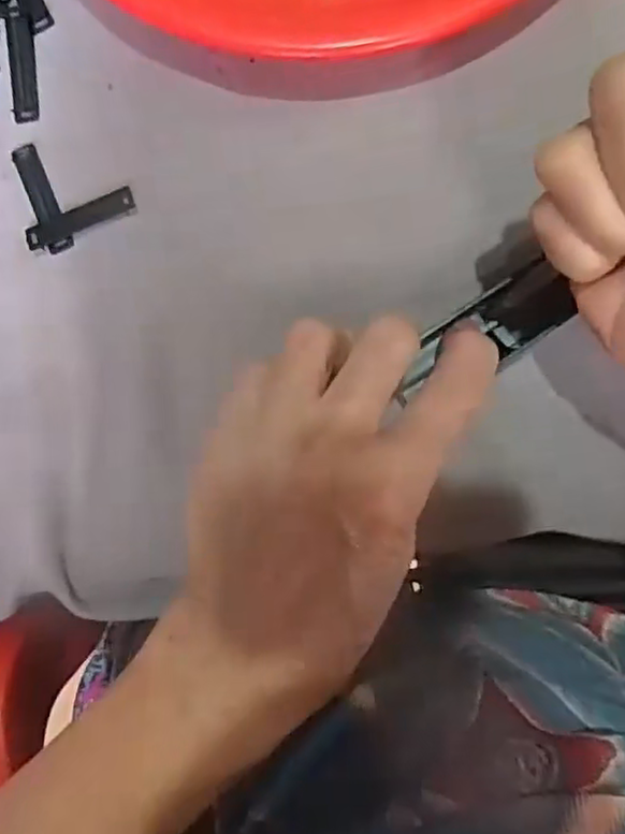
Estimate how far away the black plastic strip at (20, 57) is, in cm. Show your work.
Edge pixels: (15, 6), (26, 123)
Actual size ≈ 4.9 cm
Size in pixels = √((26 − 15)² + (123 − 6)²) = 118 px
Focal length ≈ 690 px
Distance = focal length × actual size / size in pixels = 690 × 4.9 / 118 = 28.7 cm
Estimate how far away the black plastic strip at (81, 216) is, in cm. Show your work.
Edge pixels: (27, 246), (134, 202)
Actual size ≈ 4.7 cm
Size in pixels = √((134 − 27)² + (246 − 202)²) = 116 px
Distance = focal length × actual size / size in pixels = 690 × 4.7 / 116 = 28.0 cm
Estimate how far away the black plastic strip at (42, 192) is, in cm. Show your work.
Edge pixels: (13, 151), (56, 254)
Actual size ≈ 4.6 cm
Size in pixels = √((56 − 13)² + (254 − 151)²) = 112 px
Distance = focal length × actual size / size in pixels = 690 × 4.6 / 112 = 28.3 cm
